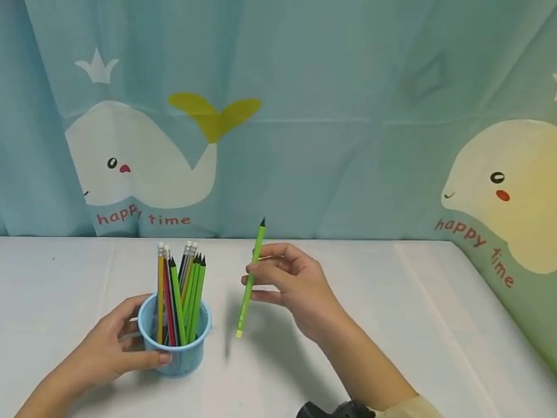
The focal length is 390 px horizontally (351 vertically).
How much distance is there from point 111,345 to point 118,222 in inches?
11.02

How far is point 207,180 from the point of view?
0.594m

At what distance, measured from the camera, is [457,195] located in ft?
2.341

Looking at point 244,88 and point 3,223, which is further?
point 3,223

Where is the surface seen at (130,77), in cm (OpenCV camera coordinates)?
(-18.2, -18.3, 45.7)

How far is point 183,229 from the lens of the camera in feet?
2.223

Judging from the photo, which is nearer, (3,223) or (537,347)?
(3,223)

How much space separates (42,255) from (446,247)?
2.293 ft

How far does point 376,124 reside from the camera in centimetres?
55.2

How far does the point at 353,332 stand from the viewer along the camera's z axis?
17.64 inches

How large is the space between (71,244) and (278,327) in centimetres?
37.1

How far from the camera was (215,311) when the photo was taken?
59.8 cm

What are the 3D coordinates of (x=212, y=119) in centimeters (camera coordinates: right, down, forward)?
(-8.4, -13.0, 50.3)

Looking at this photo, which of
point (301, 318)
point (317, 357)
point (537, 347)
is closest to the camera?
point (301, 318)

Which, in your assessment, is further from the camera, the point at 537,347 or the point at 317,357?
the point at 537,347

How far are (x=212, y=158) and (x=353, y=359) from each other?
32.1 centimetres

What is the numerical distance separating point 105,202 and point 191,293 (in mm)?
238

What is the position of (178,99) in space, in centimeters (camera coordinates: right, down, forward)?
(-12.4, -15.4, 47.8)

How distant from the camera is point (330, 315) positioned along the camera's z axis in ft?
1.500

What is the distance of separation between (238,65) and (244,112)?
0.069 meters

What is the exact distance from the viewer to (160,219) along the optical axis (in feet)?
2.119

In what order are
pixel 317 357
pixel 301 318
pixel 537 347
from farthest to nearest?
pixel 537 347
pixel 317 357
pixel 301 318

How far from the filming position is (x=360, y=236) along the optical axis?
2.537ft
